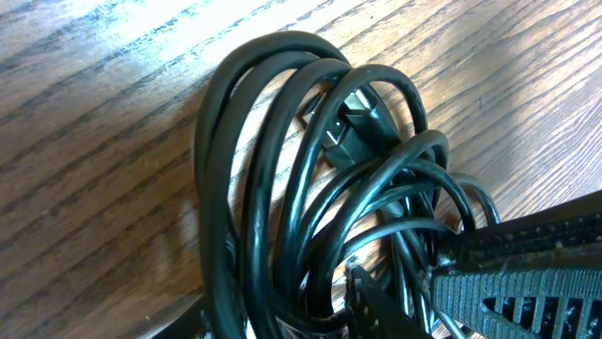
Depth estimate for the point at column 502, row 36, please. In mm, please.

135 millimeters

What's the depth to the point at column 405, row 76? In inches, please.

4.1 inches

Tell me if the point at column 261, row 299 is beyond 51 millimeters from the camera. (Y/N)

Y

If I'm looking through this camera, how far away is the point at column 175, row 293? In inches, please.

3.5 inches

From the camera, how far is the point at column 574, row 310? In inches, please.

3.3 inches

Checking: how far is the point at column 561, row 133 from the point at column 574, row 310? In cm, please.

13.3 centimeters

